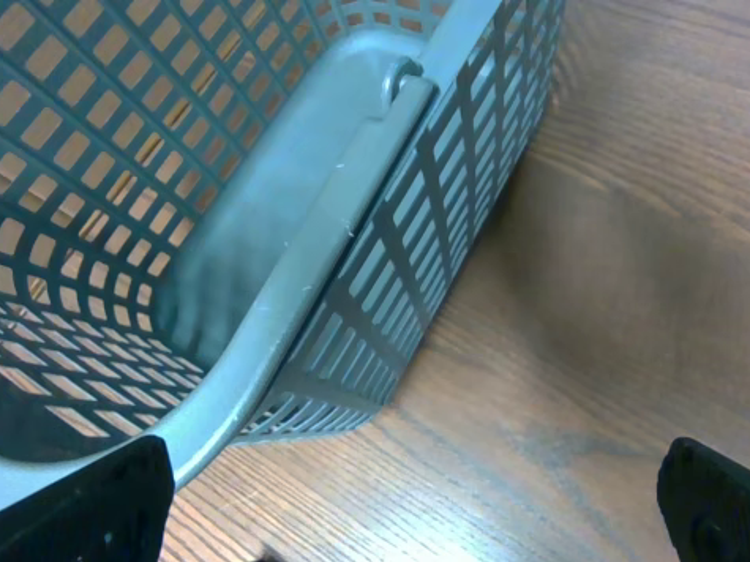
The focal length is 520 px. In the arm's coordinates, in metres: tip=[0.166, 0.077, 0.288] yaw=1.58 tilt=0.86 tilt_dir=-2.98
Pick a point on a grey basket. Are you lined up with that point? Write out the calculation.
Grey basket: at (206, 171)
Going straight down, the gripper lands at: (484, 489)
Offset right in the picture ≈ -0.224 m
Offset up in the picture ≈ 0.254 m
Picture right, in the arm's axes = (cos(yaw), sin(yaw)) = (cos(1.58), sin(1.58)) = (-0.009, 1.000)
Picture up, in the arm's axes = (-sin(yaw), cos(yaw)) = (-1.000, -0.009)
Move = offset right * picture right + offset up * picture up = -0.224 * (-0.009, 1.000) + 0.254 * (-1.000, -0.009) = (-0.252, -0.226) m
New position = tip + move = (0.166, 0.077) + (-0.252, -0.226) = (-0.086, -0.149) m
Length of the move = sqrt((-0.252)^2 + (-0.226)^2) = 0.338 m
Lined up (within 0.02 m)? 0.338 >= 0.02, so no
